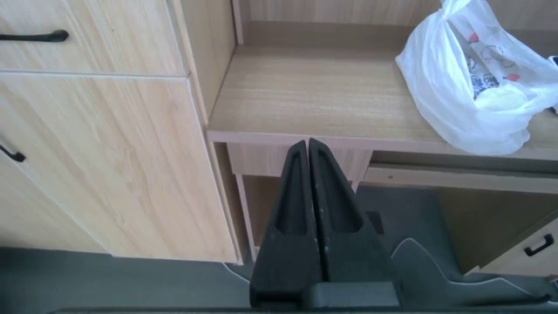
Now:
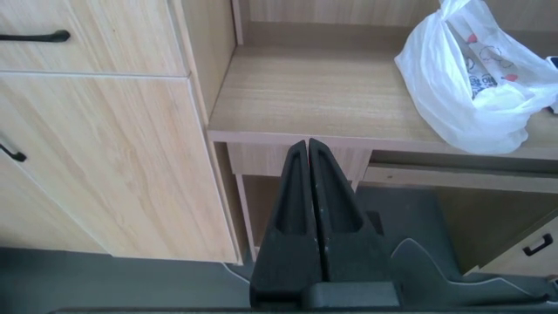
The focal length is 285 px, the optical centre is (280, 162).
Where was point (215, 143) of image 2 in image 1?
[215, 143]
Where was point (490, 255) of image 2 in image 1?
[491, 255]
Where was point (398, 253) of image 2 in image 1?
[399, 253]
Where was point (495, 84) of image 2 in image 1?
[497, 84]
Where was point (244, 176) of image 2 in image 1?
[244, 176]
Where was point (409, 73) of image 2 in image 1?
[410, 73]
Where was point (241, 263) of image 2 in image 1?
[241, 263]
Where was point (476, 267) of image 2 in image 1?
[477, 267]
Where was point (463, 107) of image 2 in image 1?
[464, 107]
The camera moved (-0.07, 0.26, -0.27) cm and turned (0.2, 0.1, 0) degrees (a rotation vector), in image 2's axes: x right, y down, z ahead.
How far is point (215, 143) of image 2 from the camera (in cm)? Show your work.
In image 1: (215, 143)
Lens distortion: small
With the camera's turn undone = (215, 143) rotated by (-0.2, -0.1, 0) degrees = (214, 144)
Shift in x = 214 − 215 = -1 px, too small to triangulate
Depth ≈ 57.4 cm
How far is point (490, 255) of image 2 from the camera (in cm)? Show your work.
In image 1: (491, 255)
Lens distortion: small
With the camera's turn undone = (491, 255) rotated by (-0.2, -0.1, 0) degrees = (490, 256)
Shift in y = 256 − 255 = 1 px, too small to triangulate
Depth ≈ 90.4 cm
